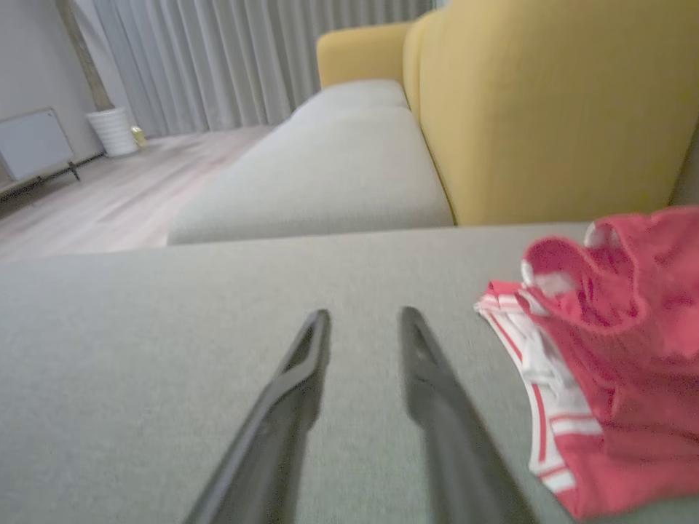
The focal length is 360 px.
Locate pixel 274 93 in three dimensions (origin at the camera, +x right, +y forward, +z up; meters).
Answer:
(-0.732, 3.638, 1.637)

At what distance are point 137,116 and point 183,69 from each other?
0.724 m

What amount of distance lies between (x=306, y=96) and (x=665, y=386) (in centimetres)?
389.1

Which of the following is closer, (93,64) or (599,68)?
(599,68)

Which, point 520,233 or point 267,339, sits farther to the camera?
point 520,233

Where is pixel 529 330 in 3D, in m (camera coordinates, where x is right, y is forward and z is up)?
(0.136, 0.263, -0.051)

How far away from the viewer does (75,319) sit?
375 mm

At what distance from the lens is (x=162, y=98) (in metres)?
3.730

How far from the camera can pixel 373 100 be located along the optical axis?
5.672 ft

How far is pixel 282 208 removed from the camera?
67.9cm

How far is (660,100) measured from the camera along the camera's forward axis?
458 mm

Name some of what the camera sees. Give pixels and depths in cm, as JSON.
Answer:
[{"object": "garment", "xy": [659, 364], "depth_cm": 16.5}]

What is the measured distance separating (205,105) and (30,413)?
4.031 metres

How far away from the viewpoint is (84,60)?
115.95 inches

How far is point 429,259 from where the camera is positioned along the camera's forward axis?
0.391 m

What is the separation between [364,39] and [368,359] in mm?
2811

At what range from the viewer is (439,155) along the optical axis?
0.868 metres
